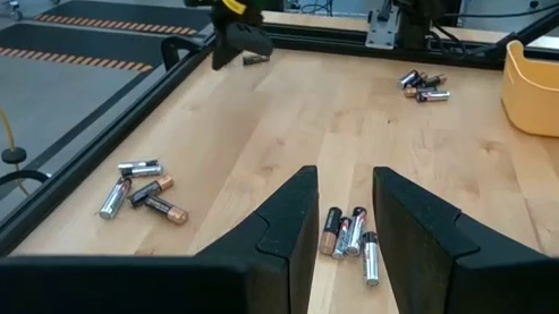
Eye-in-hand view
Q: Determine if the silvery cylindrical battery at (x=117, y=195) is positioned left of the end effector. Answer yes or no.
A: Yes
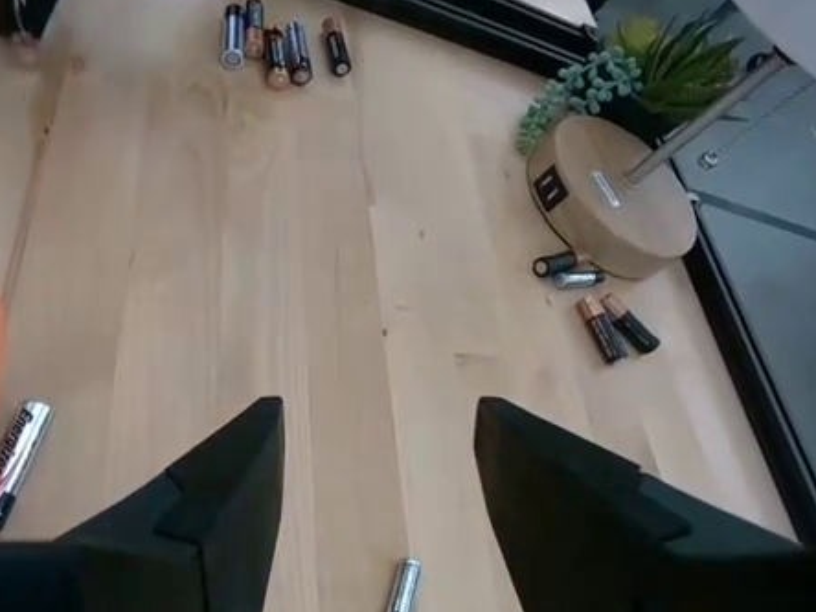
Q: Determine if the silver battery at (x=232, y=22) is positioned left of the end effector. Answer yes or no.
A: Yes
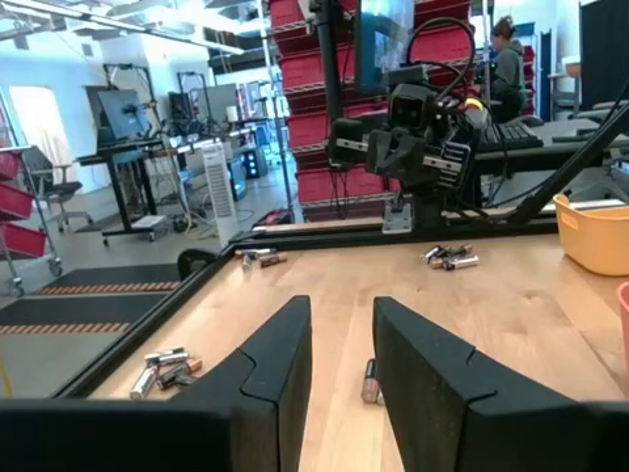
Q: Determine if the silvery cylindrical battery at (x=144, y=382) is positioned left of the end effector. Answer yes or no.
A: Yes
